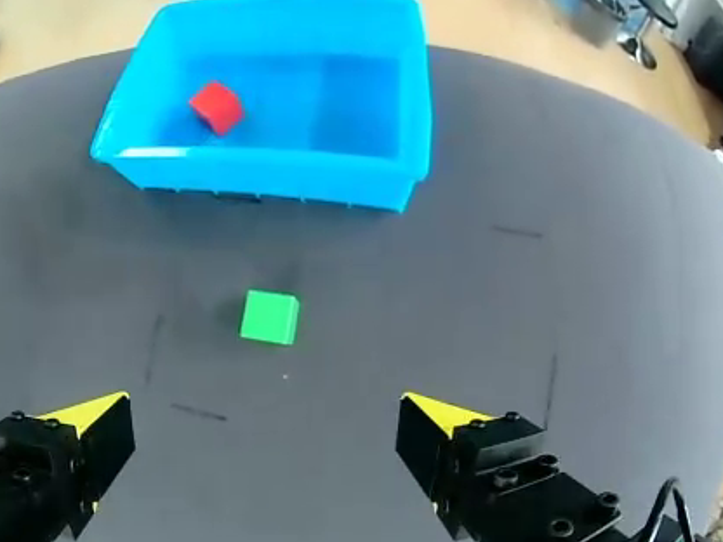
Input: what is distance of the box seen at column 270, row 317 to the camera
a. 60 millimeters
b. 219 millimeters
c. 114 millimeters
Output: b
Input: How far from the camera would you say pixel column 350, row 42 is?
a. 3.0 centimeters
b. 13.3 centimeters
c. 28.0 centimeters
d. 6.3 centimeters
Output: c
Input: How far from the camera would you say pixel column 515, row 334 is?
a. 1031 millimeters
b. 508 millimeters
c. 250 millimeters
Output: c
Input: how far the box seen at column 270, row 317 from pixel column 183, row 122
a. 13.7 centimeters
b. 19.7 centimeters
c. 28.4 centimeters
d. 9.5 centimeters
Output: b
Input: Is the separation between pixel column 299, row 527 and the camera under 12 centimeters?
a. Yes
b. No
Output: b
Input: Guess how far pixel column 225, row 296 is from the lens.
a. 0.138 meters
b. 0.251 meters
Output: b
